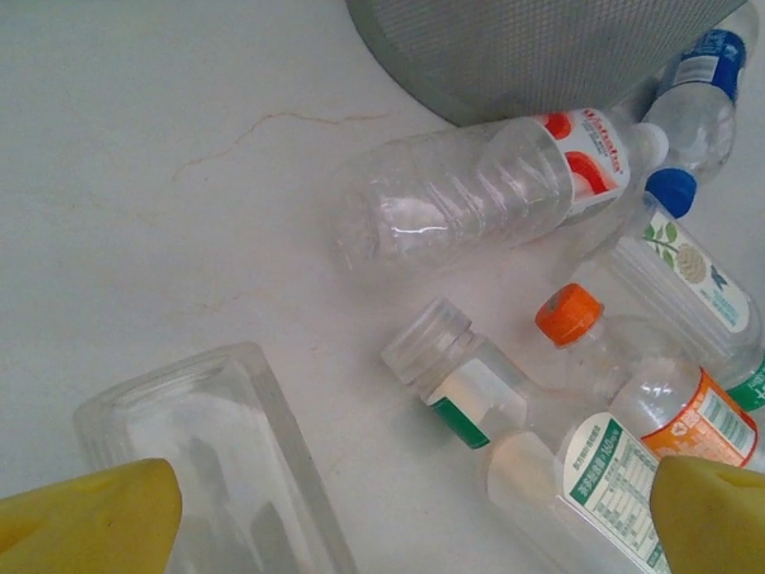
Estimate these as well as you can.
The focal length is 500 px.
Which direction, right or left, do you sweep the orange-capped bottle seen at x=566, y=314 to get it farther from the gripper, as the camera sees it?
right
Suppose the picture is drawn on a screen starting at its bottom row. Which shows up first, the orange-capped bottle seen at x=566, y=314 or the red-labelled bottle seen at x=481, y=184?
the orange-capped bottle
